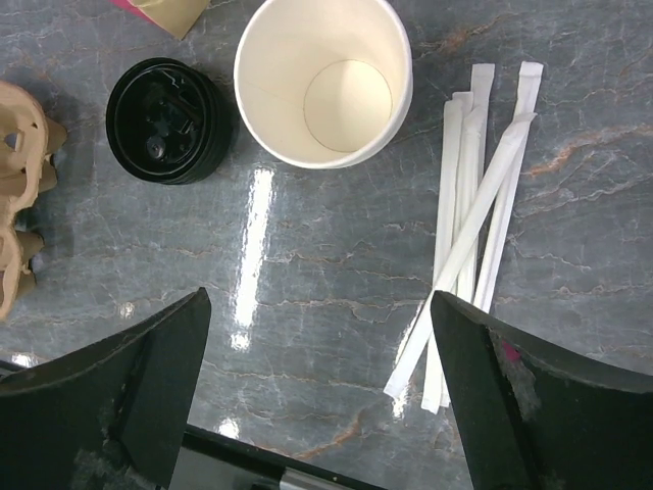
Input: At what distance from the camera does pixel (625, 467) appear? No need to be exact.
Output: 59 millimetres
Input: which is nearer, pixel (616, 123) or pixel (86, 286)
Output: pixel (616, 123)
Input: Given 470 millimetres, is pixel (148, 20) nearer the camera than that? Reply YES or NO.
Output: YES
Input: Seen from the camera, which is farther off, pixel (533, 333) or pixel (284, 393)?
Output: pixel (284, 393)
Input: I'd like the distance from the camera to pixel (535, 247). No need to be exact.
Output: 293 millimetres
